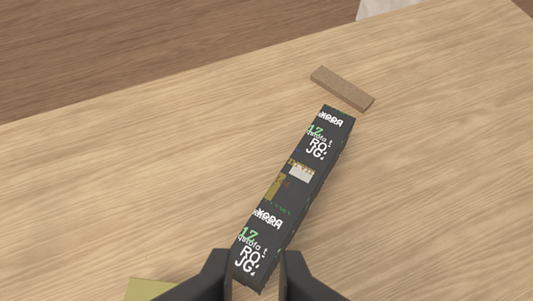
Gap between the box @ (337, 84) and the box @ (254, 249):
49mm
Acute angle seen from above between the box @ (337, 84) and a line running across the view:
41°
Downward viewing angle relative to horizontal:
59°
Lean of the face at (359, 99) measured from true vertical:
90°
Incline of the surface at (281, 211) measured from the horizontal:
0°
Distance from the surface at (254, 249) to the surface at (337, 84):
221mm
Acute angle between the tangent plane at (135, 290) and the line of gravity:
90°
